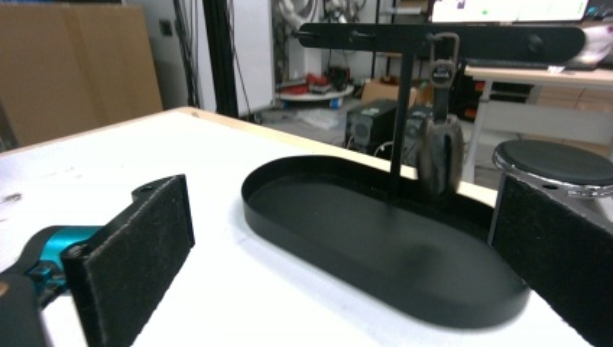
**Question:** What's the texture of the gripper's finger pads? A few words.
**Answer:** Rough, matte black

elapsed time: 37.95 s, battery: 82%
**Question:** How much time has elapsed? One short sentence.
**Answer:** The elapsed time is 37.95 s.

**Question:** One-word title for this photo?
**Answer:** Workbench

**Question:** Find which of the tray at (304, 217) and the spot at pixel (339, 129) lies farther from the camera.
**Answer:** the spot at pixel (339, 129)

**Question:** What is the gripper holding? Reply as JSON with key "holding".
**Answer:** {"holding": null}

